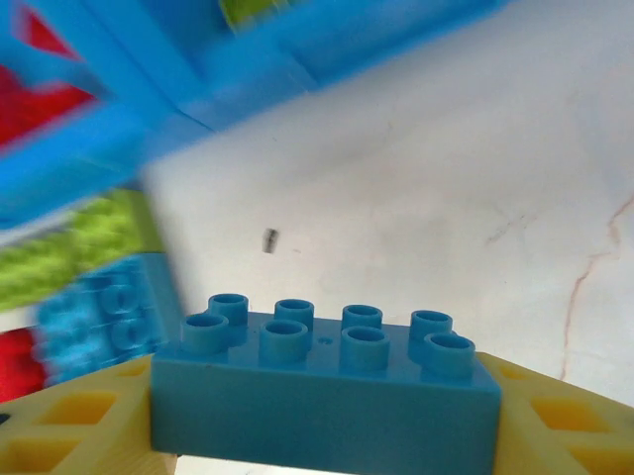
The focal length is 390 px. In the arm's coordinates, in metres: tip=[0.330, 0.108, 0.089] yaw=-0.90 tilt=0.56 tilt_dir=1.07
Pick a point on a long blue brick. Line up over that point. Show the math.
Long blue brick: at (360, 398)
Where the gripper would land: (320, 376)
Error right in the image ≈ 0.013 m
Error up in the image ≈ 0.005 m, ignoring height (the point only appears below the landing spot because of the viewpoint)
Image right, in the arm's axes = (cos(yaw), sin(yaw)) = (cos(-0.90), sin(-0.90)) = (0.622, -0.783)
Image up, in the arm's axes = (-sin(yaw), cos(yaw)) = (0.783, 0.622)
Move = error right × image right + error up × image up = 0.013 × (0.622, -0.783) + 0.005 × (0.783, 0.622) = (0.012, -0.007) m
Goal = tip + move = (0.330, 0.108) + (0.012, -0.007) = (0.342, 0.101) m
Distance to move = √(0.012² + (-0.007)²) = 0.014 m
Lined up before the move (within 0.02 m)? 0.014 < 0.02, so yes
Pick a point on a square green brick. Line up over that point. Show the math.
Square green brick: at (115, 228)
Where the gripper would land: (320, 376)
Error right in the image ≈ -0.108 m
Error up in the image ≈ 0.041 m
Image right, in the arm's axes = (cos(yaw), sin(yaw)) = (cos(-0.90), sin(-0.90)) = (0.622, -0.783)
Image up, in the arm's axes = (-sin(yaw), cos(yaw)) = (0.783, 0.622)
Move = error right × image right + error up × image up = -0.108 × (0.622, -0.783) + 0.041 × (0.783, 0.622) = (-0.035, 0.110) m
Goal = tip + move = (0.330, 0.108) + (-0.035, 0.110) = (0.295, 0.218) m
Distance to move = √((-0.035)² + 0.110²) = 0.115 m
Lined up before the move (within 0.02 m)? 0.115 ≥ 0.02, so no
